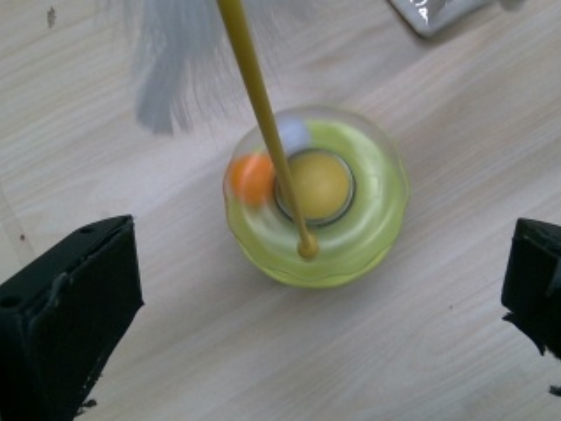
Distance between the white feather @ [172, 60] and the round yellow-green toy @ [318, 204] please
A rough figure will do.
16 centimetres.
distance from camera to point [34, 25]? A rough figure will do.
26 centimetres.
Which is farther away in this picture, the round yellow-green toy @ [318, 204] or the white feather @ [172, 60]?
The white feather.
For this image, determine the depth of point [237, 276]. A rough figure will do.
23 centimetres.
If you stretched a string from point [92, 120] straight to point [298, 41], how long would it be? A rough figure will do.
15 centimetres.
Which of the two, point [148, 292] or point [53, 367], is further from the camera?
Point [148, 292].
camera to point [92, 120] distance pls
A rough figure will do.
25 centimetres.
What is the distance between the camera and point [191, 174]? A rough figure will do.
24 centimetres.
